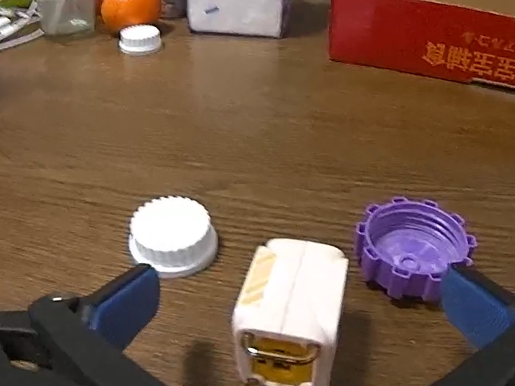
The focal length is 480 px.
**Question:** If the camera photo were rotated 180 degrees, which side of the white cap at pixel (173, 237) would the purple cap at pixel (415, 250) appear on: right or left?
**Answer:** Left.

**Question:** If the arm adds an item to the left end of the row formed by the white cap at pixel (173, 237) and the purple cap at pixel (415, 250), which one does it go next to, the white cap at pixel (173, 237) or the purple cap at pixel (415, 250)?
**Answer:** The white cap.

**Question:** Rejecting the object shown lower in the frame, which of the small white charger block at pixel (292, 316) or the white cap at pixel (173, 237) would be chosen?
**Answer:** The white cap.

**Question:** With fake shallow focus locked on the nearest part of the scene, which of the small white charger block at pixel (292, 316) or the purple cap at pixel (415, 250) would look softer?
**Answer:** The purple cap.

